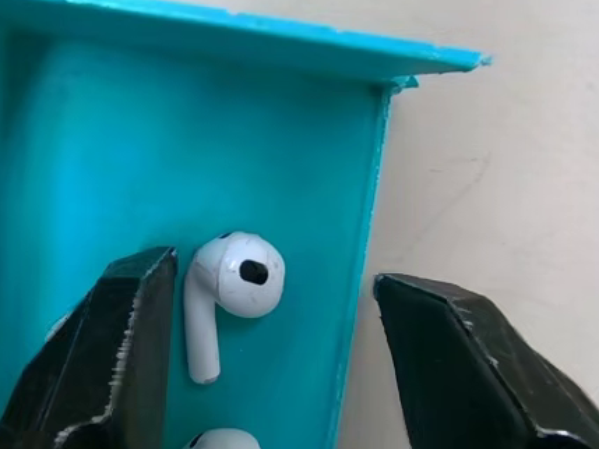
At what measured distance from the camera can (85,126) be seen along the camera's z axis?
95mm

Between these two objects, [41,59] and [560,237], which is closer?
[41,59]

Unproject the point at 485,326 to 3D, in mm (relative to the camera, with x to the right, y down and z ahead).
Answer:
(25, 14, 76)

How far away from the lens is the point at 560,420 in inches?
2.55

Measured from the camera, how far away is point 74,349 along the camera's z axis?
6.6cm

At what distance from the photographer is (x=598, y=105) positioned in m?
0.129

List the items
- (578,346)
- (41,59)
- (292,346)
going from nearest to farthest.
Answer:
(41,59) < (292,346) < (578,346)

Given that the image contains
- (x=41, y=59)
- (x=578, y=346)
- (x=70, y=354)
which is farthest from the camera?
(x=578, y=346)

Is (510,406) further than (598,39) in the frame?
No

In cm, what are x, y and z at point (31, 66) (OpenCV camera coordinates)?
(-4.5, -2.7, 8.9)

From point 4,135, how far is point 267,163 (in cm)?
4.6

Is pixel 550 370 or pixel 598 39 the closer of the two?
pixel 550 370

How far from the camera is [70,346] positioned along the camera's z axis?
67 millimetres

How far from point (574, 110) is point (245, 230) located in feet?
0.254

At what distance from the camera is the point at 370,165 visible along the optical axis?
0.110m

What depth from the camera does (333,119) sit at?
0.105m

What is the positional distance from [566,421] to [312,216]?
0.190ft

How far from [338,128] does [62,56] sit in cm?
5.1

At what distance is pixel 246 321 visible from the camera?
110mm

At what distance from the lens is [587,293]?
138 millimetres

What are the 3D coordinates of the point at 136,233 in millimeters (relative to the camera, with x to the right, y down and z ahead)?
(-31, 2, 102)

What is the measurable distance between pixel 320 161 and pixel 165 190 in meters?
0.030

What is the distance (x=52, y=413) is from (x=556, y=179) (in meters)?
0.115
